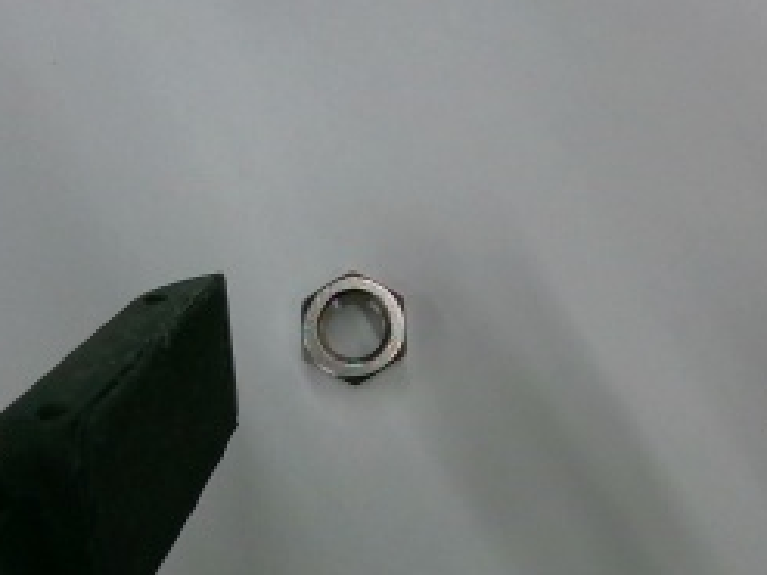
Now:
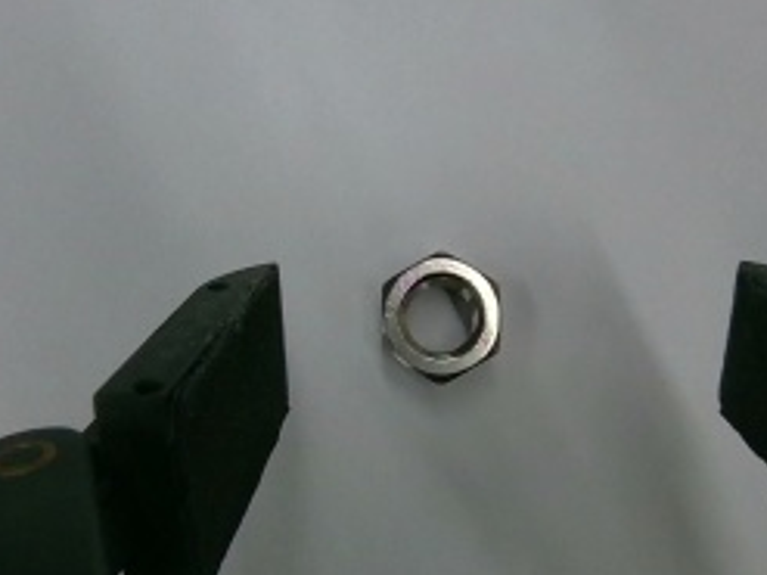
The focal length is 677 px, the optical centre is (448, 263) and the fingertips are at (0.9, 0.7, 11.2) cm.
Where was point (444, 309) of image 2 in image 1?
[357, 320]
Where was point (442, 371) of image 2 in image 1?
[356, 374]
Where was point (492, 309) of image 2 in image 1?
[397, 319]
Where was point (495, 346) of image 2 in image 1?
[401, 350]
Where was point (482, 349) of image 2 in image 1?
[390, 353]
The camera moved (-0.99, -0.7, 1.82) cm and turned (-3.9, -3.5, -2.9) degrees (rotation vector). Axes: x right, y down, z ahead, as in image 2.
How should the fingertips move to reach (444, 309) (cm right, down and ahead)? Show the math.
Match in image 1: (357, 320)
Lens distortion: small
Without the rotation = (357, 320) rotated by (3.9, 3.5, 2.9) degrees = (397, 270)
Disparity in x = 397 - 444 = -47 px
Pixels from centre = 397 - 448 = -51 px
Depth = (focal length × move right - pixels from centre × move ahead) / disparity = (677 × (-0.99) - (-51) × 1.82) / (-47) = (-670.23 - (-92.82)) / (-47) = -577.41 / (-47) = 12.3 cm
Right of the camera = (x - centre x) × depth / focal length = (444 - 448) × 12.3 / 677 = -0.1 cm
Down from the camera = (y - centre y) × depth / focal length = (309 - 263) × 12.3 / 677 = 0.8 cm
From the fingertips = (right, down, depth) - fingertips = (-0.1, 0.8, 12.3) - (0.9, 0.7, 11.2) = (-1.0, 0.1, 1.1) cm
Between the fingers? maybe
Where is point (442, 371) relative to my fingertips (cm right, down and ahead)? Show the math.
Match in image 1: (356, 374)
Lens distortion: small
Without the rotation = (356, 374) rotated by (3.9, 3.5, 2.9) degrees = (394, 323)
Disparity in x = 394 - 442 = -48 px
Pixels from centre = 394 - 448 = -54 px
Depth = (focal length × move right - pixels from centre × move ahead) / disparity = (677 × (-0.99) - (-54) × 1.82) / (-48) = (-670.23 - (-98.28)) / (-48) = -571.95 / (-48) = 11.9 cm
Right of the camera = (x - centre x) × depth / focal length = (442 - 448) × 11.9 / 677 = -0.1 cm
Down from the camera = (y - centre y) × depth / focal length = (371 - 263) × 11.9 / 677 = 1.9 cm
From the fingertips = (right, down, depth) - fingertips = (-0.1, 1.9, 11.9) - (0.9, 0.7, 11.2) = (-1.0, 1.2, 0.7) cm
Between the fingers? maybe
